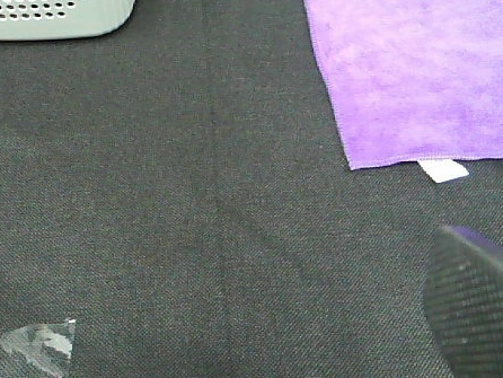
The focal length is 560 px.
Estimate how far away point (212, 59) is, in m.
0.51
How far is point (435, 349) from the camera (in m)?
0.35
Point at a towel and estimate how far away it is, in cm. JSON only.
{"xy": [439, 17], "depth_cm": 53.9}
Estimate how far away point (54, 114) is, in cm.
47.3
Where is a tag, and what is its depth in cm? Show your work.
Pixel: (441, 170)
Endpoints: (424, 170), (467, 170)
Size in pixels = 467 - 424 = 43 px
True size: about 3.3 cm
Depth = focal length * true size / size in pixels = 560 * 3.3 / 43 = 43.0 cm
